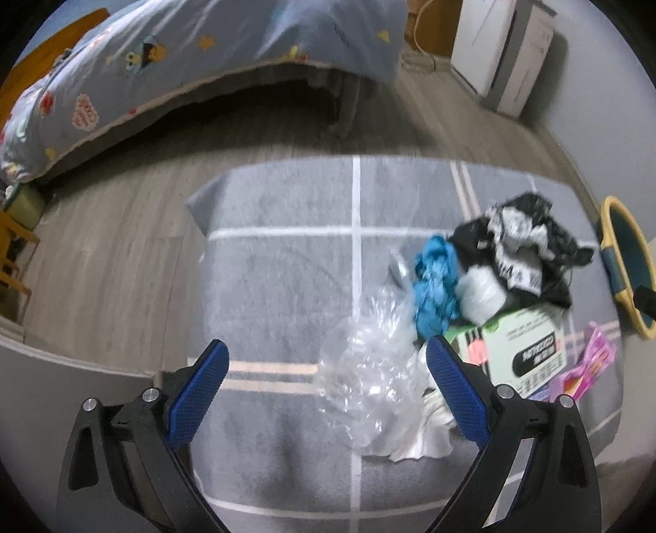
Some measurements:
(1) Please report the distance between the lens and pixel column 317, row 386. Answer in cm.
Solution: 15.7 cm
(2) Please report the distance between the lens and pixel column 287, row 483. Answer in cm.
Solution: 13.9 cm
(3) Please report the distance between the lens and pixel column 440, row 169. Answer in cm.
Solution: 25.0 cm
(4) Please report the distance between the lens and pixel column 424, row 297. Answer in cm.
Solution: 16.4 cm
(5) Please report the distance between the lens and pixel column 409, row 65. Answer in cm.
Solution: 85.4 cm
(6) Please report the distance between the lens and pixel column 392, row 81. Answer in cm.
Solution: 47.0 cm
